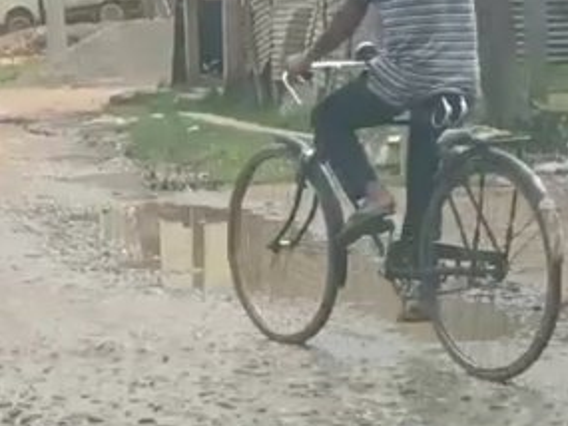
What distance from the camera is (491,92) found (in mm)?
15874

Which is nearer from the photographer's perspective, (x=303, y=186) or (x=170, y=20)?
(x=303, y=186)

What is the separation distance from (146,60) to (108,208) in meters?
23.4

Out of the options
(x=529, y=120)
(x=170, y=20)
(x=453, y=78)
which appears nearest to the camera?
(x=453, y=78)

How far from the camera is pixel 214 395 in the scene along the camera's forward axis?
750 cm

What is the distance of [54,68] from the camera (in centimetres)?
3731

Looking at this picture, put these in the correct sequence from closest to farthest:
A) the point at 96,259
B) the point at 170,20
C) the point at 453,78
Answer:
the point at 453,78
the point at 96,259
the point at 170,20

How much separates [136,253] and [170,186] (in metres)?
3.88

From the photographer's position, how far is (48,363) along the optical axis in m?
8.23

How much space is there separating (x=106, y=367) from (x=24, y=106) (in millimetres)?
21268

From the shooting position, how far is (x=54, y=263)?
11.3m

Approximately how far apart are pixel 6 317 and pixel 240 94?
1405 centimetres

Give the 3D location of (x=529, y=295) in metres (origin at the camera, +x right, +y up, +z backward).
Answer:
(1.00, -0.34, -8.57)

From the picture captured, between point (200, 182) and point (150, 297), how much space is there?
5.87m

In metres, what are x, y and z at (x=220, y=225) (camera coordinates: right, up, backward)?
(-0.40, -0.08, -13.21)

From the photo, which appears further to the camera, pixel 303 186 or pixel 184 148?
pixel 184 148

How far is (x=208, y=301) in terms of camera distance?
390 inches

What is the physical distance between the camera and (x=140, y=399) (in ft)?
24.4

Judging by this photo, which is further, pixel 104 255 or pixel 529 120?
pixel 529 120

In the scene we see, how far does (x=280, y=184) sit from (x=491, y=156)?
4.41 feet

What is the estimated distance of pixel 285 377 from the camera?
7858 millimetres

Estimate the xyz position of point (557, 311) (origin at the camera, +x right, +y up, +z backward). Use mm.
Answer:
(974, -354, -7538)

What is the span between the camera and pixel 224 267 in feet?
36.7
